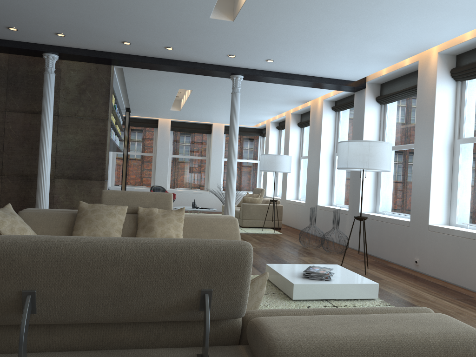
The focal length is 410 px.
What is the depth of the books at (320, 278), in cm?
424.0
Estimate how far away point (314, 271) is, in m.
4.25
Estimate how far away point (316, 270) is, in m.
4.24
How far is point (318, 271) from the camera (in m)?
4.24
